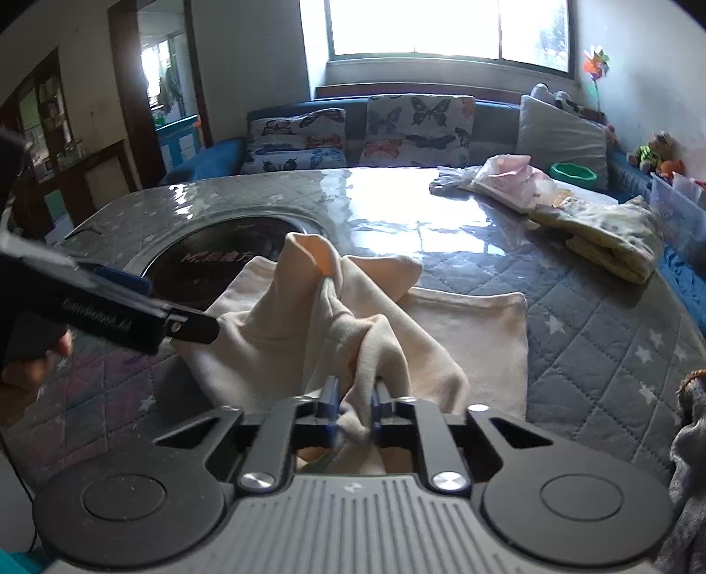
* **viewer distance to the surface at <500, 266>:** 0.33 m
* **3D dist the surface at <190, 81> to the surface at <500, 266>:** 4.53 m
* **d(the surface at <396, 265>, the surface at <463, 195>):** 0.29 m
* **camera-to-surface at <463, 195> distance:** 0.49 m
